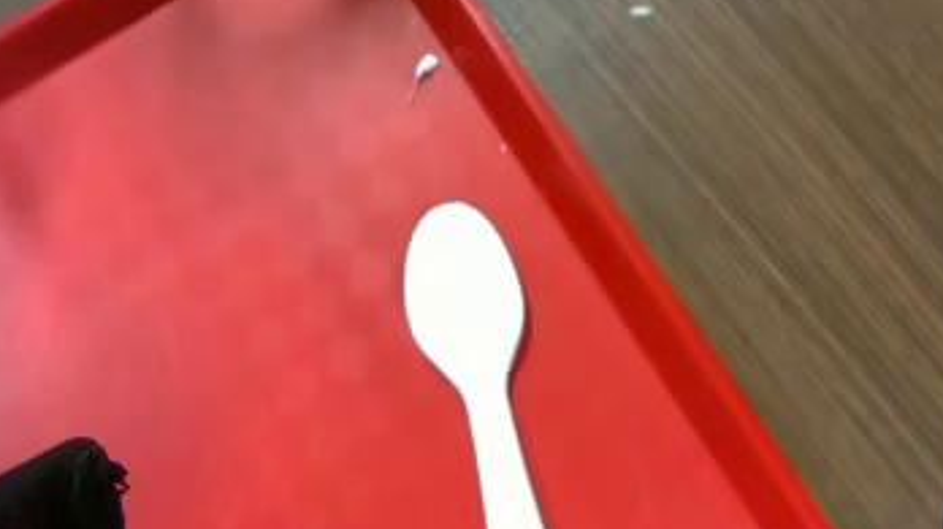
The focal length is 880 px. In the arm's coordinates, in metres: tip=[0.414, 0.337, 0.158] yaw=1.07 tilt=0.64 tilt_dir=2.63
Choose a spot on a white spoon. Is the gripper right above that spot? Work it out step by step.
White spoon: at (464, 316)
Going straight down, the gripper lands at: (530, 401)
Gap right in the picture ≈ -0.019 m
Gap up in the picture ≈ 0.025 m
Picture right, in the arm's axes = (cos(yaw), sin(yaw)) = (cos(1.07), sin(1.07)) = (0.480, 0.877)
Picture up, in the arm's axes = (-sin(yaw), cos(yaw)) = (-0.877, 0.480)
Move = gap right * picture right + gap up * picture up = -0.019 * (0.480, 0.877) + 0.025 * (-0.877, 0.480) = (-0.031, -0.005) m
Target = tip + move = (0.414, 0.337) + (-0.031, -0.005) = (0.383, 0.332) m
Length of the move = sqrt((-0.031)^2 + (-0.005)^2) = 0.031 m
Lined up (within 0.02 m)? 0.031 >= 0.02, so no
